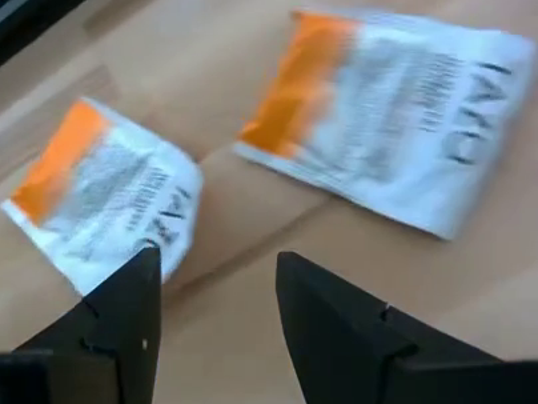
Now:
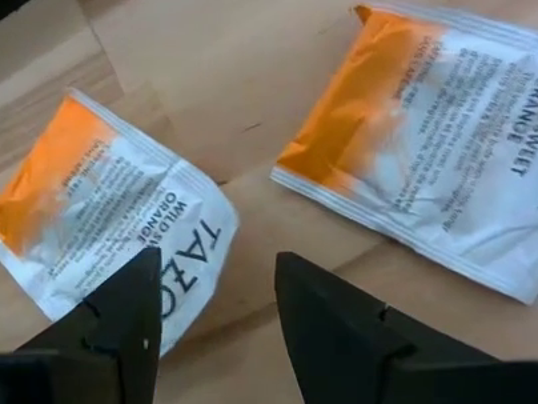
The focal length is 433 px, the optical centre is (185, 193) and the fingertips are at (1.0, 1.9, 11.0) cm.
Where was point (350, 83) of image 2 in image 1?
[290, 71]
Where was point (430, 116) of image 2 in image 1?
[356, 92]
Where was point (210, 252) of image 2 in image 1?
[185, 210]
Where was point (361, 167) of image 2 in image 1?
[304, 137]
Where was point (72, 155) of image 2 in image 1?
[80, 144]
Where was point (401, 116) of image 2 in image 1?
[333, 94]
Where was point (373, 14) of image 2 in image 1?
[304, 17]
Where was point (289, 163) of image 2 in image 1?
[248, 138]
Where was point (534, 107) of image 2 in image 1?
[435, 78]
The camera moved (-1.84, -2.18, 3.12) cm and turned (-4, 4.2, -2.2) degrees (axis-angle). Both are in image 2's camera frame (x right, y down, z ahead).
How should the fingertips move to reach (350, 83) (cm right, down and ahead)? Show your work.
Match in image 1: (290, 71)
Lens distortion: small
Corrected for the turn = (290, 71) rotated by (4, -4.2, 2.2) degrees = (264, 43)
Parallax in x = 264 - 350 = -86 px
Pixels from centre = 264 - 185 = 79 px
Depth = (focal length · move right - pixels from centre · move ahead) / parallax = (433 · (-1.84) - 79 · 3.12) / (-86) = (-796.72 - 246.48) / (-86) = -1043.2 / (-86) = 12.1 cm
Right of the camera = (x - centre x) · depth / focal length = (350 - 185) · 12.1 / 433 = 4.6 cm
Down from the camera = (y - centre y) · depth / focal length = (83 - 193) · 12.1 / 433 = -3.1 cm
Offset = (right, down, depth) - fingertips = (4.6, -3.1, 12.1) - (1.0, 1.9, 11.0) = (3.6, -5.0, 1.1) cm
Between the fingers? no
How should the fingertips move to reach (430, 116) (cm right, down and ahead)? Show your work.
Match in image 1: (356, 92)
Lens distortion: small
Corrected for the turn = (356, 92) rotated by (4, -4.2, 2.2) degrees = (327, 69)
Parallax in x = 327 - 430 = -103 px
Pixels from centre = 327 - 185 = 142 px
Depth = (focal length · move right - pixels from centre · move ahead) / parallax = (433 · (-1.84) - 142 · 3.12) / (-103) = (-796.72 - 443.04) / (-103) = -1239.76 / (-103) = 12.0 cm
Right of the camera = (x - centre x) · depth / focal length = (430 - 185) · 12.0 / 433 = 6.8 cm
Down from the camera = (y - centre y) · depth / focal length = (116 - 193) · 12.0 / 433 = -2.1 cm
Offset = (right, down, depth) - fingertips = (6.8, -2.1, 12.0) - (1.0, 1.9, 11.0) = (5.8, -4.0, 1.0) cm
Between the fingers? no
